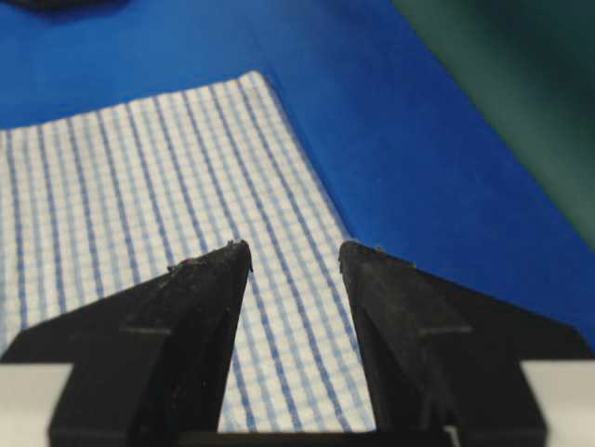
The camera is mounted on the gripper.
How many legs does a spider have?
A spider has eight legs.
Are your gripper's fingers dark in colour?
Yes, they're black.
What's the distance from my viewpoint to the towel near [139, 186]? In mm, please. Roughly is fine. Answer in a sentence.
The towel near [139, 186] is at a depth of 495 millimetres.
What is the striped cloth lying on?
A blue surface.
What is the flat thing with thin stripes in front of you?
It looks like a piece of striped cloth.
